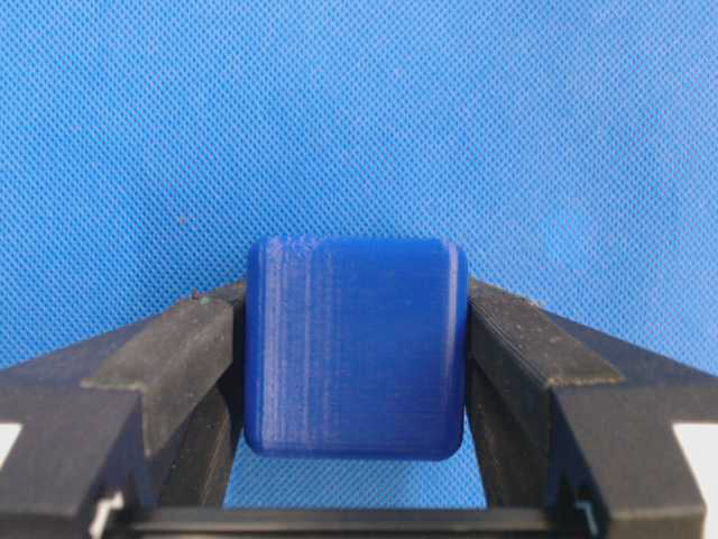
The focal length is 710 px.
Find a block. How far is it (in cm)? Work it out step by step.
Pixel: (355, 345)
Endpoints: (246, 346), (465, 350)
Size in the image = sqrt((465 - 246)**2 + (350 - 346)**2) = 219 px
Physical size ~ 4.1 cm
Depth = focal length * physical size / size in the image = 710 * 4.1 / 219 = 13.3 cm
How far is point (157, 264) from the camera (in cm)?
17.6
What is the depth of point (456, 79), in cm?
17.5
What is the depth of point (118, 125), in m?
0.174
